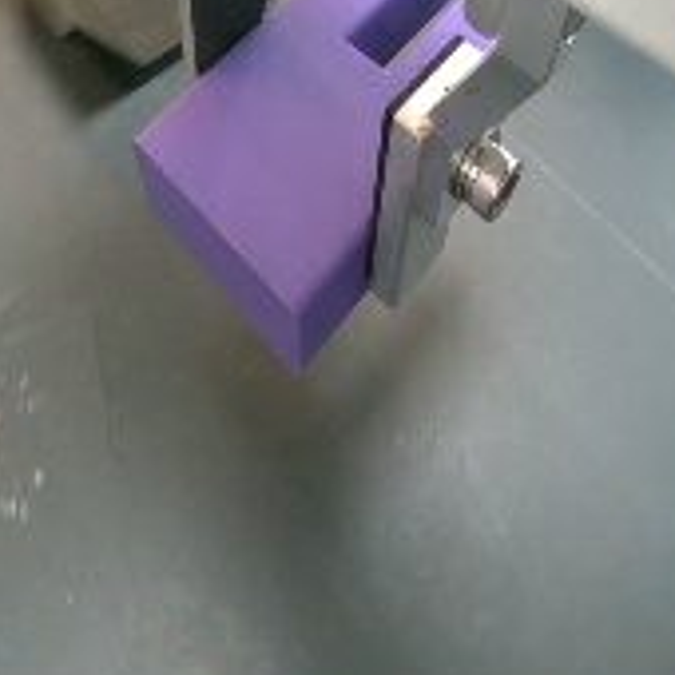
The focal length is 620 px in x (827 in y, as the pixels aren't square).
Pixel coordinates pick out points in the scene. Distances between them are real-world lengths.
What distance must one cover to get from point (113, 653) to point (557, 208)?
0.19m

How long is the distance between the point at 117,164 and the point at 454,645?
17.9cm

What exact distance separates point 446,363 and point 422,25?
8.2cm

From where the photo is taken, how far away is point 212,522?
18.5 centimetres

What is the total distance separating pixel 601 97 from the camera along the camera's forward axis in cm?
26.7

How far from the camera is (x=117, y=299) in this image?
21.5 centimetres

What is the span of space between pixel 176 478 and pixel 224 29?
0.333 feet

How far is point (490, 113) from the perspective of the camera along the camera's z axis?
4.33 inches

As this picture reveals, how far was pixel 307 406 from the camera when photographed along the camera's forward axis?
202mm

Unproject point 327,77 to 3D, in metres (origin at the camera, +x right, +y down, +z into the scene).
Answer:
(-0.002, -0.048, 0.149)

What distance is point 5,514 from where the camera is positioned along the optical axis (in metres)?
0.18

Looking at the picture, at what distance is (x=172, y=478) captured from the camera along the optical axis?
190 millimetres

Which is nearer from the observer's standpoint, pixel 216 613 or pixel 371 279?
pixel 371 279

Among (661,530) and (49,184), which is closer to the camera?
(661,530)

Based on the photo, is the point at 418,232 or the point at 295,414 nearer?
the point at 418,232

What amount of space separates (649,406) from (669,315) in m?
0.03

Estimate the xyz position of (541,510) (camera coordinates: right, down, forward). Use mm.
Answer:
(60, 38, 193)

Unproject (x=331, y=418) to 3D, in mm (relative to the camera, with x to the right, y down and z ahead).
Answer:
(-2, 19, 201)

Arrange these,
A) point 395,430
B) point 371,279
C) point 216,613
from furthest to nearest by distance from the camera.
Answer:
point 395,430, point 216,613, point 371,279

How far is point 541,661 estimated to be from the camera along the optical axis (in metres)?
0.18

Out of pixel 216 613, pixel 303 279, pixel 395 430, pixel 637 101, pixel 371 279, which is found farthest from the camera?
pixel 637 101

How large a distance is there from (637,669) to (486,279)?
99 millimetres

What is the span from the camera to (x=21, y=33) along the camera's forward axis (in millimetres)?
271
